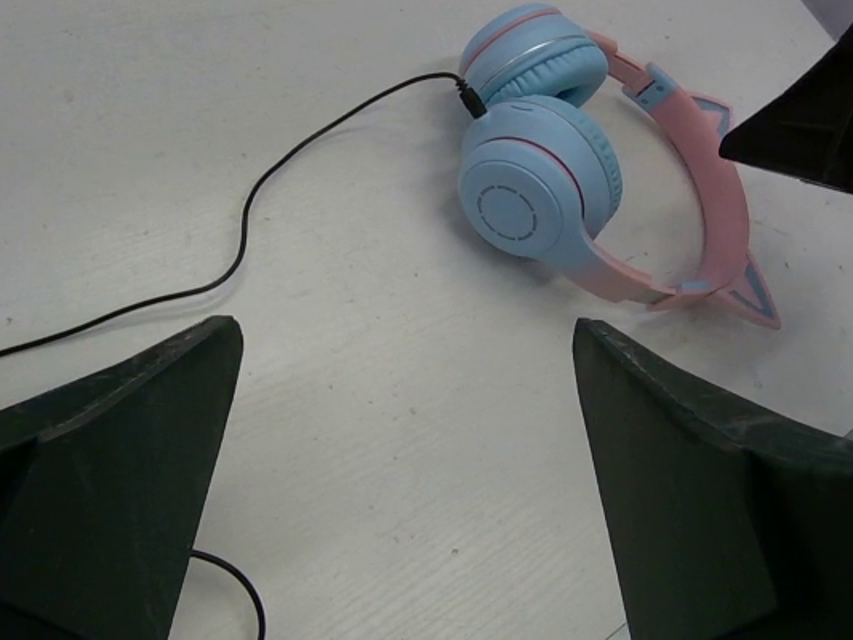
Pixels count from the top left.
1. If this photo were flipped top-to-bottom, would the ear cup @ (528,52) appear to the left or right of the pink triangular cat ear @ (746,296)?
Left.
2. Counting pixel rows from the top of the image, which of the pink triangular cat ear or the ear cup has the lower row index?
The ear cup.
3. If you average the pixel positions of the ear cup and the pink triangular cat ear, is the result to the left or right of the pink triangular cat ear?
Left.
